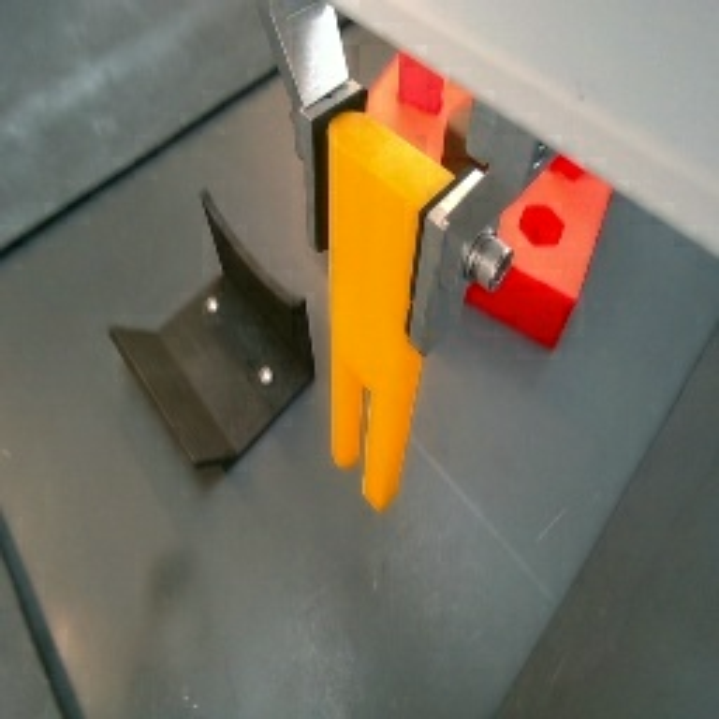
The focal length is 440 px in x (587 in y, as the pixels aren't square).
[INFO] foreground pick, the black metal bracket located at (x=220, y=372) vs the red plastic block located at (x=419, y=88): The black metal bracket
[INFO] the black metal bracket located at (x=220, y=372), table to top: 6 centimetres
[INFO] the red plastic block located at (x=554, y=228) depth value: 36 centimetres
